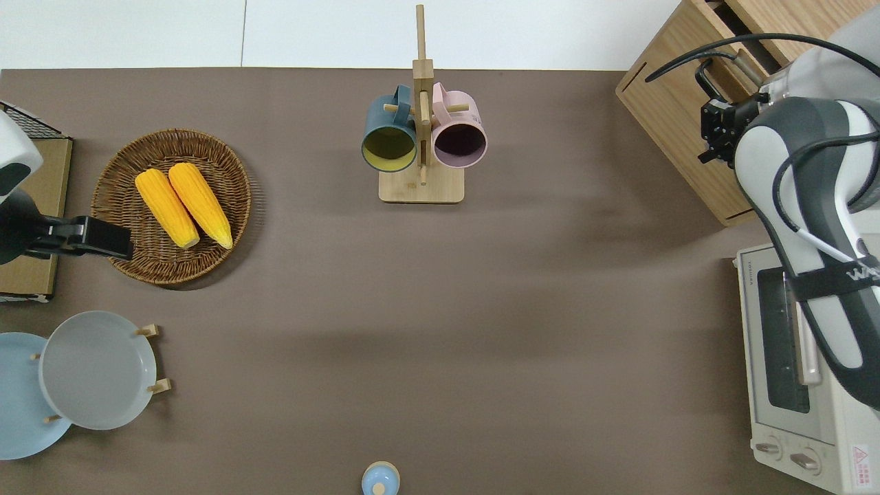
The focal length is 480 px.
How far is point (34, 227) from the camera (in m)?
0.410
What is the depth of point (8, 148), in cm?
34.8
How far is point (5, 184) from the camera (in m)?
0.355
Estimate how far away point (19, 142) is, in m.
0.353
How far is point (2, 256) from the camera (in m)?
0.397
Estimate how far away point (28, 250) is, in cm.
43.4
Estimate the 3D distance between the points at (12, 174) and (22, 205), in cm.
6.3
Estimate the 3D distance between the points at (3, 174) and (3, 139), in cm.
2.6
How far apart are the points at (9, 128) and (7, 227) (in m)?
0.085
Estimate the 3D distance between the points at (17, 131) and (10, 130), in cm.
0.5
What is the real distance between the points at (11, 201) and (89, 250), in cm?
8.8
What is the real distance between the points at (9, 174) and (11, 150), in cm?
1.7
